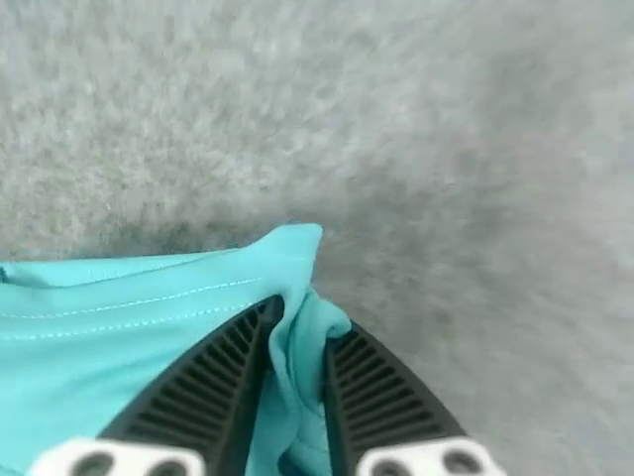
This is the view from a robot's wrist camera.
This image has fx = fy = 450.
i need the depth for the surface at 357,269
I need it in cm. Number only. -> 19.5
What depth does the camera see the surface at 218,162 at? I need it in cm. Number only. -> 18.3
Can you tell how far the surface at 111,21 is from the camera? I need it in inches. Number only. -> 6.9
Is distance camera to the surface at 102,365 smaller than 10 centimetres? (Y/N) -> N
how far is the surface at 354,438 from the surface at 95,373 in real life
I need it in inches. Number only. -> 4.3
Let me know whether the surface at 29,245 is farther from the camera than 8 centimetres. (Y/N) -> Y
